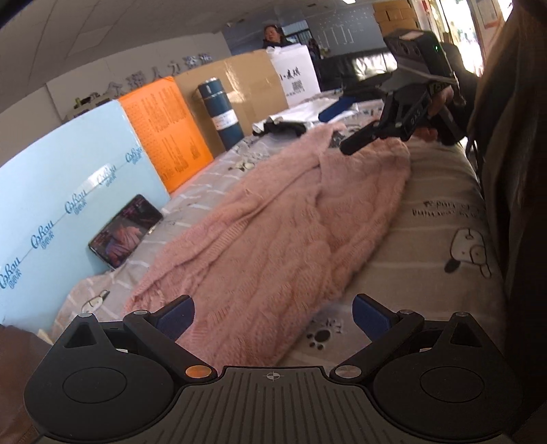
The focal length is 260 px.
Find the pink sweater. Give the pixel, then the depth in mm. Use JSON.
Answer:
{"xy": [287, 219], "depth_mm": 253}

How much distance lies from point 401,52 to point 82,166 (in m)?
0.52

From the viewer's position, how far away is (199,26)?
3.82 meters

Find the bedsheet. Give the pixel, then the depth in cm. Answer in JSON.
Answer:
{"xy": [441, 232], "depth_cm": 19.1}

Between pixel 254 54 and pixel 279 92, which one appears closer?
pixel 254 54

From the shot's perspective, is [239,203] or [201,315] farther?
[239,203]

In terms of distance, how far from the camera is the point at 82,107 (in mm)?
2549

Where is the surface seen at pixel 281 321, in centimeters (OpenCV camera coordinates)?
(0.4, 5.4, 15.5)

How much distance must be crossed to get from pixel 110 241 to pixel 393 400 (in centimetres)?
46.5

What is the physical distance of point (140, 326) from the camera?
3.17 inches

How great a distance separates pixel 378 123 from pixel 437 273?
160 mm

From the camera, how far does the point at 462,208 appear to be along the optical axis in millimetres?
201

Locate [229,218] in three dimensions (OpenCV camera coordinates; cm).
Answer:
(-5.6, -2.0, 31.0)

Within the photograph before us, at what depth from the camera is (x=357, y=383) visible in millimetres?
54

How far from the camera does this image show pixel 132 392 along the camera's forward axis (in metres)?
0.04

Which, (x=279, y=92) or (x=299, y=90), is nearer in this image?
(x=279, y=92)

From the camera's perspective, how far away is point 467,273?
5.95 inches

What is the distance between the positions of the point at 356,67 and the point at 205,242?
2.00 m

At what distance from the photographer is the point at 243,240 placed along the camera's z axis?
0.29m
